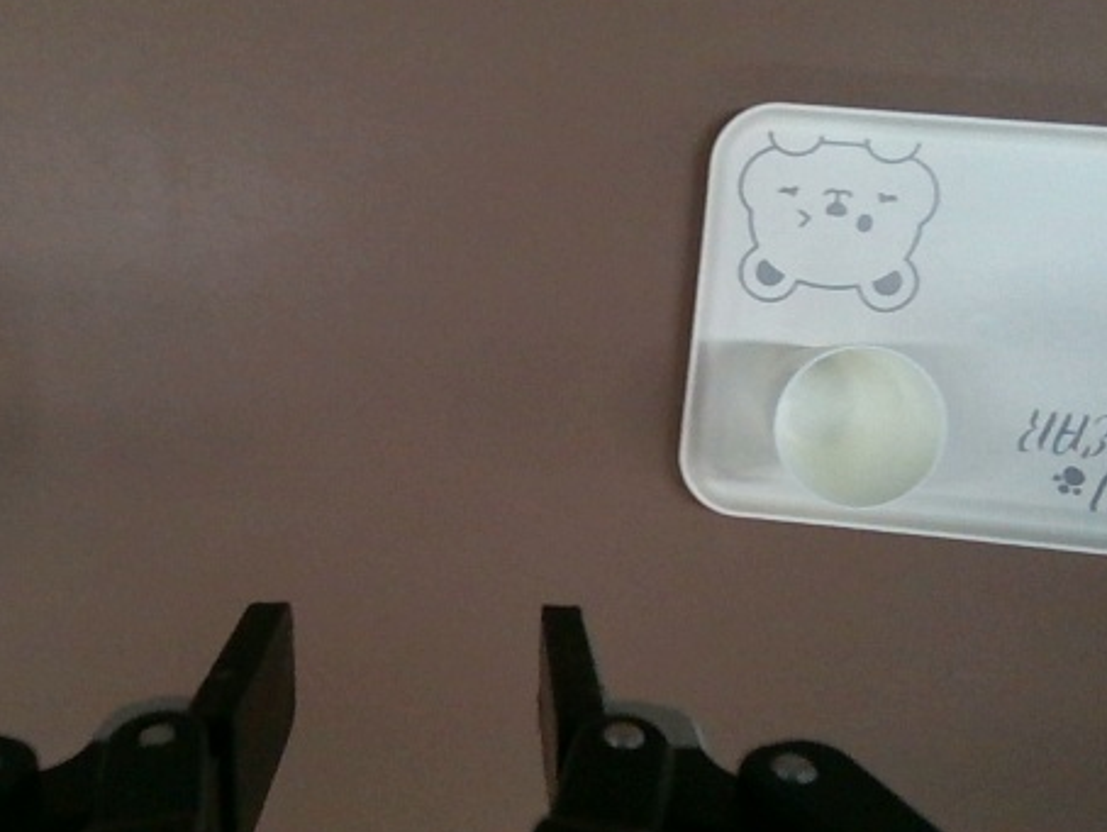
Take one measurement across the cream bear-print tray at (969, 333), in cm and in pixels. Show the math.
True size: about 22.1 cm
Edge pixels: (959, 535), (989, 119)
Size in the image = sqrt((989 - 959)^2 + (535 - 119)^2) = 417 px
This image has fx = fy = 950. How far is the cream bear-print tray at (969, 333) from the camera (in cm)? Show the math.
Depth = focal length * true size / size in the image = 950 * 22.1 / 417 = 50.3 cm
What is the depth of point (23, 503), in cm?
56.9
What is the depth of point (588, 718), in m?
0.121
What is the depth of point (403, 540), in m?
0.544
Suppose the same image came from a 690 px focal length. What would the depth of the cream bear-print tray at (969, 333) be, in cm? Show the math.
Depth = focal length * true size / size in the image = 690 * 22.1 / 417 = 36.6 cm
